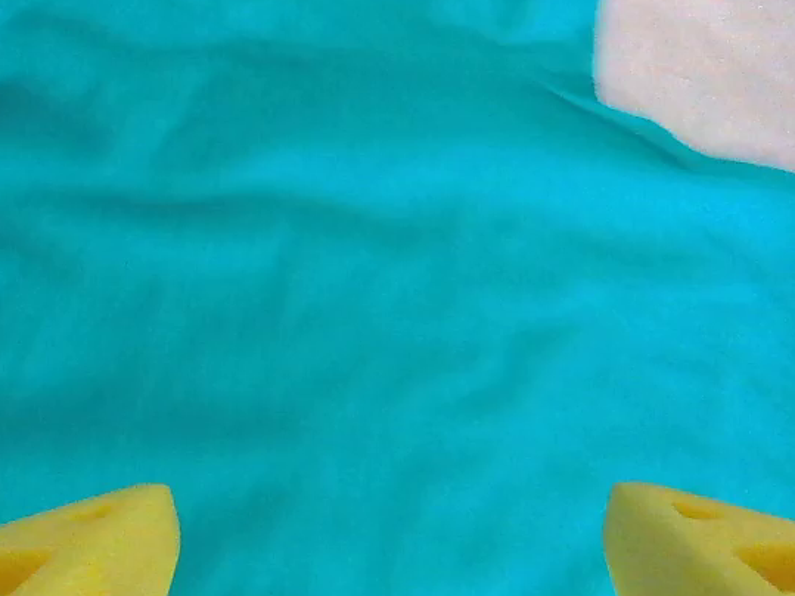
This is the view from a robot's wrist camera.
[request] How far is the teal t-shirt at 300,242 from the end effector fingertips?
[reply] about 0.086 metres
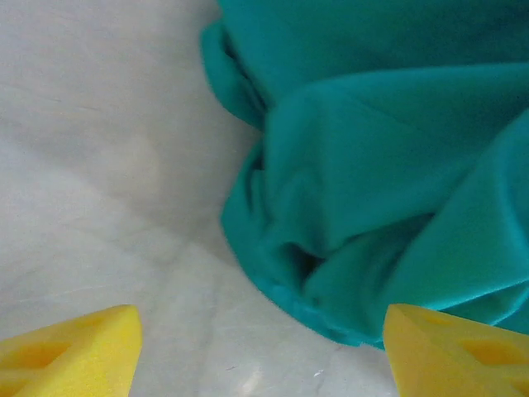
[request] How far is the fabric at 378,194 from the end effector fingertips?
[reply] about 0.076 metres
